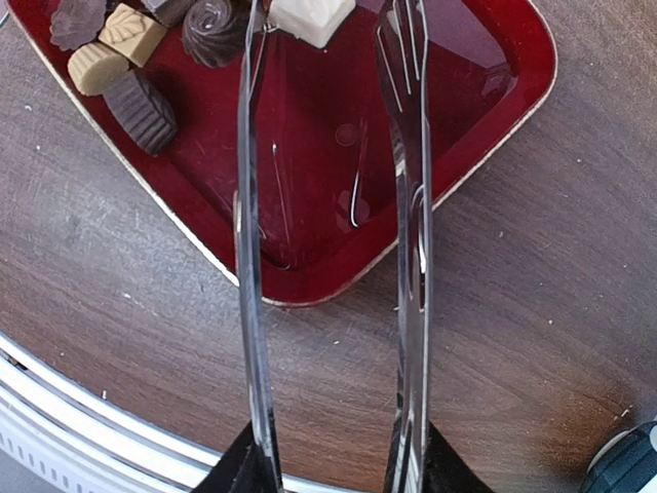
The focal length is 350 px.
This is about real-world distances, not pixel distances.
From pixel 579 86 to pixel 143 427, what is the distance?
0.299 meters

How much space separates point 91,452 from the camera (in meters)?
0.161

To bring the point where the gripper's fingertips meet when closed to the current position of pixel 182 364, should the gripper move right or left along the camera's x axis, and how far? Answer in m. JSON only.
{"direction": "left", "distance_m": 0.075}

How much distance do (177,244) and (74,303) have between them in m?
0.071

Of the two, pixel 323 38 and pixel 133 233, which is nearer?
pixel 323 38

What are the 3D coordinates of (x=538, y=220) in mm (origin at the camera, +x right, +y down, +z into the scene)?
(98, -11, 147)

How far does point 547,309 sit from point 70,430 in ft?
0.972

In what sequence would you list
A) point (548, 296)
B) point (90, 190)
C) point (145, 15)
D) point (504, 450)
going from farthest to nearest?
point (504, 450) > point (548, 296) > point (90, 190) > point (145, 15)

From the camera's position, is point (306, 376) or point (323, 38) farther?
point (306, 376)

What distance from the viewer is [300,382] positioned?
0.514 feet

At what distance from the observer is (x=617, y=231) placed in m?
0.152

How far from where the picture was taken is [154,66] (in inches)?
4.78

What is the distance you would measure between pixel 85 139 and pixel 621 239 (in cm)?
28.5

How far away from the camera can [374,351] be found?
0.510 feet

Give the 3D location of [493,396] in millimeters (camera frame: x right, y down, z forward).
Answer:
(89, 85, 167)

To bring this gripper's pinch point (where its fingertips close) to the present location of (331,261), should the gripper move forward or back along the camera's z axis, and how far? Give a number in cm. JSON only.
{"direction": "forward", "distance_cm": 4.7}

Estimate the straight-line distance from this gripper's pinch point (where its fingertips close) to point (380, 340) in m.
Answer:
0.066

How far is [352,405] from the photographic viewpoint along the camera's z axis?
161mm

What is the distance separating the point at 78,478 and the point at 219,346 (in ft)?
0.589

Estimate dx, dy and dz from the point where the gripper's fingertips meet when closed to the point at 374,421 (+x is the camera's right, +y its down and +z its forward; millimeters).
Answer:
(19, 37, 72)

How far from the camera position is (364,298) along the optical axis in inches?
5.89

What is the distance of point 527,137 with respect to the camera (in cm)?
13.9

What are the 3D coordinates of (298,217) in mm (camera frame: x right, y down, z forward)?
(-14, -11, 140)

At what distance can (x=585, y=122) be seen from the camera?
139mm

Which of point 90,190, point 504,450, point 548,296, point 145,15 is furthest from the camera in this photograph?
point 504,450

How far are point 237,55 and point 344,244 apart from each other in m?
0.089

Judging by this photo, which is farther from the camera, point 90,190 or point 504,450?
point 504,450
